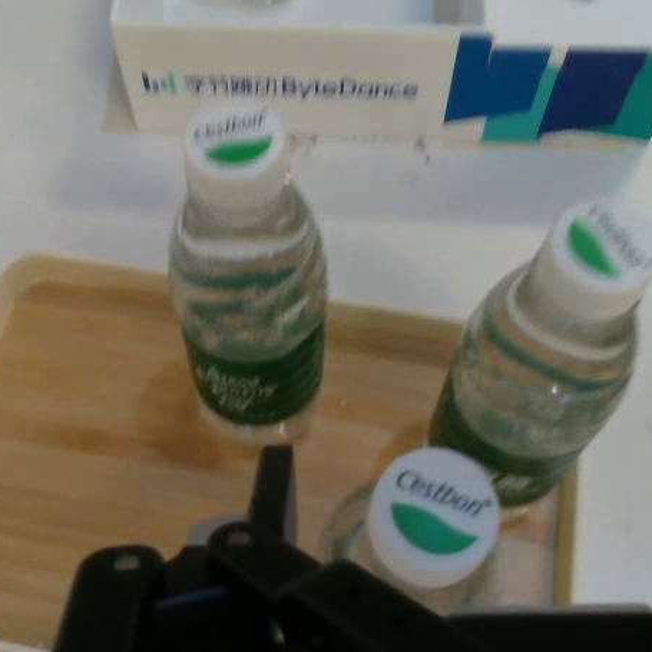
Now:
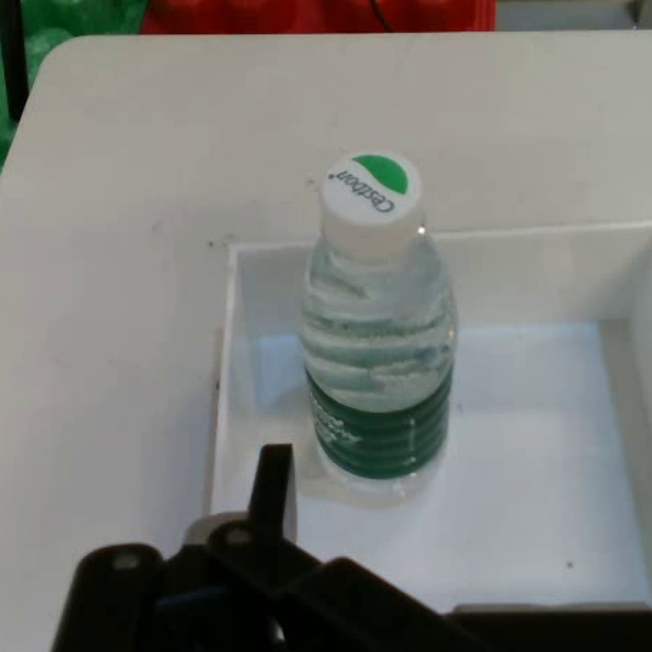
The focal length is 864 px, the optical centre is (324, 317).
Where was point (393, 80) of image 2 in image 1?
out of view
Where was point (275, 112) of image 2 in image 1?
out of view
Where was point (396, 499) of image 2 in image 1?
[266, 13]
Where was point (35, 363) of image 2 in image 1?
out of view
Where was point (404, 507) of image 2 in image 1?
[272, 18]
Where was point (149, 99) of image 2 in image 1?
out of view
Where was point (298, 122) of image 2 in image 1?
out of view
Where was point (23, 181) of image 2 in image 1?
out of view
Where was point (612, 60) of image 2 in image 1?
out of view
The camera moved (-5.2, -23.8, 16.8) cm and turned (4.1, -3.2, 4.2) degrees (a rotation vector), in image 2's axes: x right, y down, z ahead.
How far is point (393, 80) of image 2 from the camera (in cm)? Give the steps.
Match in image 1: out of view, so can't triangulate
Depth by eye ≈ 56.3 cm
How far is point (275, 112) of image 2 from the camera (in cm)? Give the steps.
Match in image 1: out of view, so can't triangulate
Depth by eye ≈ 55.7 cm
